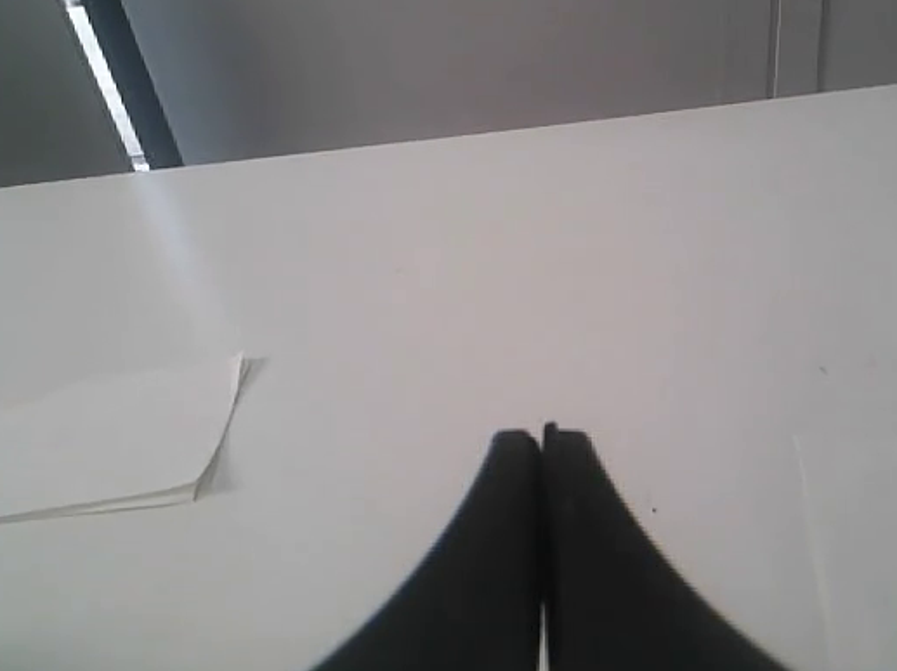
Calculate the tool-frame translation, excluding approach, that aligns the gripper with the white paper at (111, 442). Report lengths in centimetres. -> 21.9 cm to the left, then 17.4 cm down
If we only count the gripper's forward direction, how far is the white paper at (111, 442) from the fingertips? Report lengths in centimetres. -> ~28.8 cm
